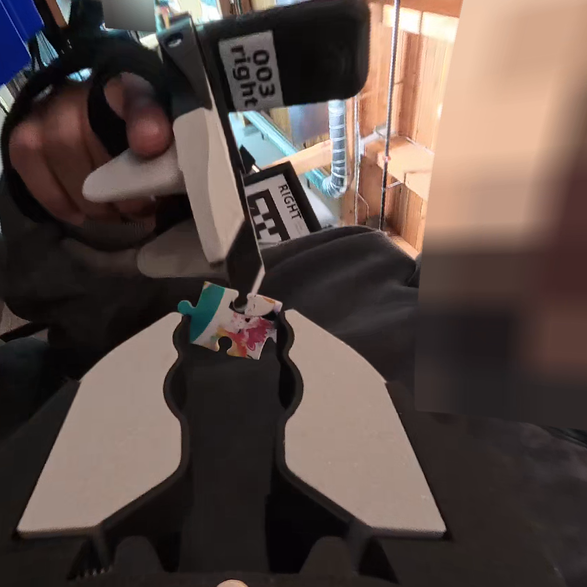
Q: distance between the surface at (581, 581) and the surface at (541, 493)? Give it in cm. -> around 5.7 cm
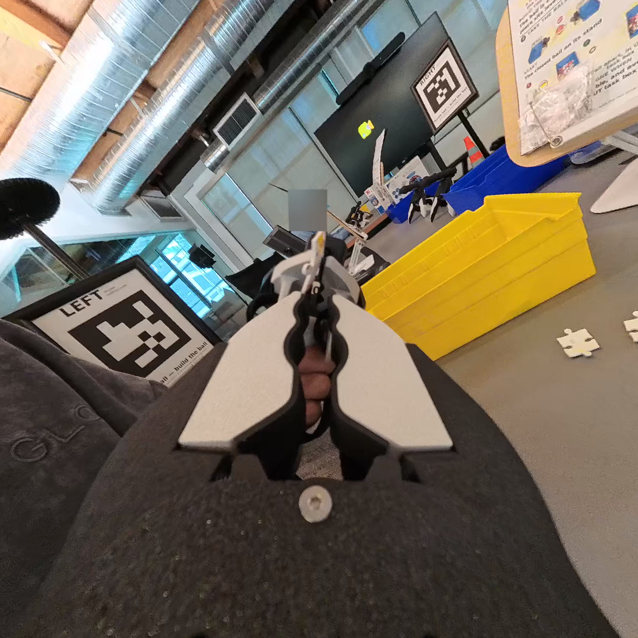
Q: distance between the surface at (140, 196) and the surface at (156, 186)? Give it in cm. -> around 79.7 cm
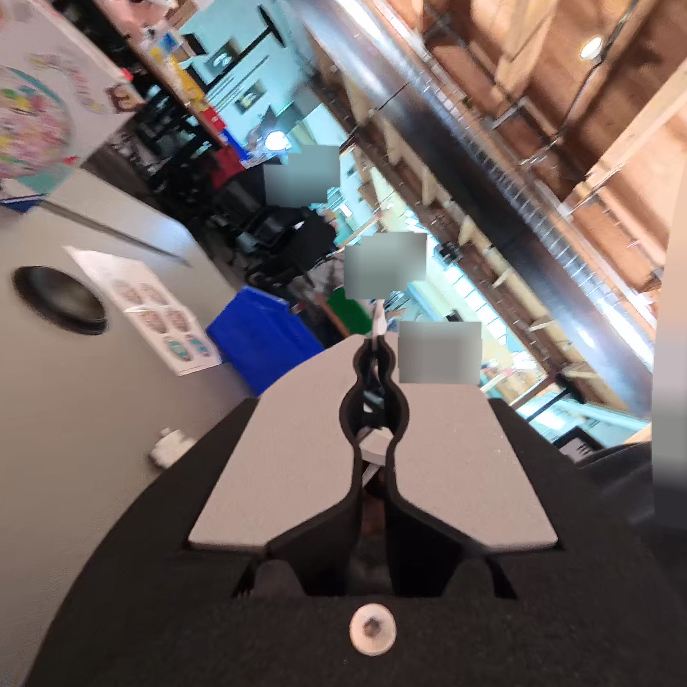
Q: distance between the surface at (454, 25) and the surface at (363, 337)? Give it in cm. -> around 546.0 cm
